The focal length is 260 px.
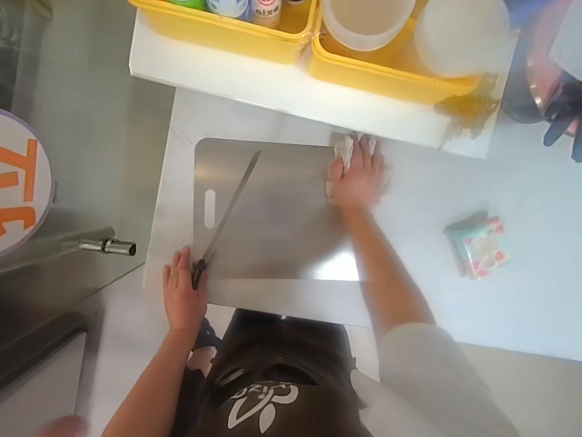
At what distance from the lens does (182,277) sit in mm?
529

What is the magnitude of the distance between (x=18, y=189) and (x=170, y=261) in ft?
1.015

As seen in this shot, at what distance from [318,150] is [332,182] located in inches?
3.14

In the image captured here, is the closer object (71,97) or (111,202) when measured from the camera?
(71,97)

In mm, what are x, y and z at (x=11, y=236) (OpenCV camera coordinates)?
(-304, 19, 285)

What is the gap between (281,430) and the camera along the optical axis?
0.921 ft

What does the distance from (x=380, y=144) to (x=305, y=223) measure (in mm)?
240

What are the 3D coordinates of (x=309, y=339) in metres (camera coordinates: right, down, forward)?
(0.048, 0.306, 0.665)

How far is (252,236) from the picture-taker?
59.3cm

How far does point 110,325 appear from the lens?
1.399 meters

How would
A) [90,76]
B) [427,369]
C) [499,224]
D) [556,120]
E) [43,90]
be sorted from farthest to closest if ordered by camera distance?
[90,76] → [43,90] → [499,224] → [556,120] → [427,369]

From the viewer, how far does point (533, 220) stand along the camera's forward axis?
4.213 feet

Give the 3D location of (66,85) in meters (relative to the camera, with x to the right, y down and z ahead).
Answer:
(-1.137, -0.673, 1.325)

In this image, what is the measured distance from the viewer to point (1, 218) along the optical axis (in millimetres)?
270

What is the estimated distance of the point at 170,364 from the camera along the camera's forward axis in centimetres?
44.8

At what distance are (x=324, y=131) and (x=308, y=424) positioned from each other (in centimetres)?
50.8

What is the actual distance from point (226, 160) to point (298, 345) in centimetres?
45.1

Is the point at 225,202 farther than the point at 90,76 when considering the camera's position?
No

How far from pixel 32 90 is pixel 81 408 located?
4.947 ft

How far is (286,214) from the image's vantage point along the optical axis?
594 millimetres

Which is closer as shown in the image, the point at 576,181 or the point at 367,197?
the point at 367,197

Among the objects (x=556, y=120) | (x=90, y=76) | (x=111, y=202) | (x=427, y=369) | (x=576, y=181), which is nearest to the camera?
(x=427, y=369)

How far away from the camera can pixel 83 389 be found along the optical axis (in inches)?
50.46
